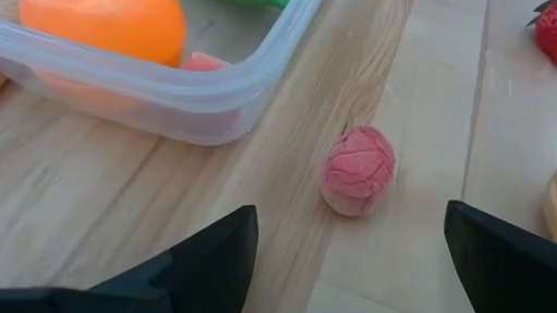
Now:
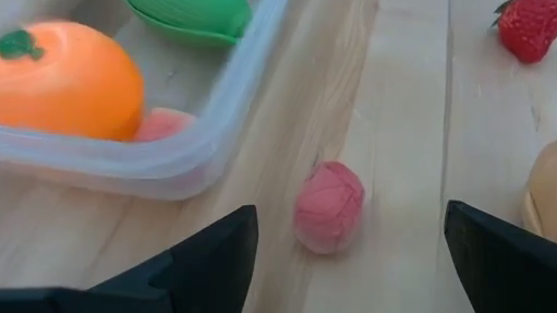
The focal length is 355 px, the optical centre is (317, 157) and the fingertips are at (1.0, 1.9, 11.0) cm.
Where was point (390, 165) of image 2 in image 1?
[417, 143]
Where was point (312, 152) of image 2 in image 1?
[342, 118]
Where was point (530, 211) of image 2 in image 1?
[555, 200]
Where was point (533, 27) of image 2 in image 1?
out of view
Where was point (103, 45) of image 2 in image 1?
out of view
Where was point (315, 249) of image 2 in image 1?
[340, 210]
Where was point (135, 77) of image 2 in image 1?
[182, 15]
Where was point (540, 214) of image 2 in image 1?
out of view
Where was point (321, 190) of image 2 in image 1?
[354, 151]
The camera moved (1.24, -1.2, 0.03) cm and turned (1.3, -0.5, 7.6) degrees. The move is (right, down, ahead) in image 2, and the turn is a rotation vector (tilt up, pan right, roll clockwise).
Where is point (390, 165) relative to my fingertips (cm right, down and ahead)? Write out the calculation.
Same point in image 1: (417, 143)
Lens distortion: small
With the camera's turn undone = (417, 143) rotated by (-1.3, 0.5, -7.6) degrees = (418, 138)
Parallax in x = 418 - 390 = 28 px
Pixels from centre = 418 - 317 = 101 px
Depth = (focal length * move right - pixels from centre * move ahead) / parallax = (355 * 1.24 - 101 * 0.03) / 28 = (440.2 - 3.03) / 28 = 437.17 / 28 = 15.6 cm
Right of the camera = (x - centre x) * depth / focal length = (390 - 317) * 15.6 / 355 = 3.2 cm
Down from the camera = (y - centre y) * depth / focal length = (165 - 157) * 15.6 / 355 = 0.4 cm
From the fingertips = (right, down, depth) - fingertips = (3.2, 0.4, 15.6) - (1.0, 1.9, 11.0) = (2.2, -1.5, 4.6) cm
Between the fingers? no
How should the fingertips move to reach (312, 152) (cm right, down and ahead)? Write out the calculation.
Same point in image 1: (342, 118)
Lens distortion: small
With the camera's turn undone = (342, 118) rotated by (-1.3, 0.5, -7.6) degrees = (340, 123)
Parallax in y = 123 - 152 = -29 px
Pixels from centre = 123 - 157 = -34 px
Depth = (focal length * move down - pixels from centre * move ahead) / parallax = (355 * (-1.2) - (-34) * 0.03) / (-29) = (-426 - (-1.02)) / (-29) = -424.98 / (-29) = 14.7 cm
Right of the camera = (x - centre x) * depth / focal length = (312 - 317) * 14.7 / 355 = -0.2 cm
Down from the camera = (y - centre y) * depth / focal length = (152 - 157) * 14.7 / 355 = -0.2 cm
From the fingertips = (right, down, depth) - fingertips = (-0.2, -0.2, 14.7) - (1.0, 1.9, 11.0) = (-1.2, -2.1, 3.7) cm
Between the fingers? no
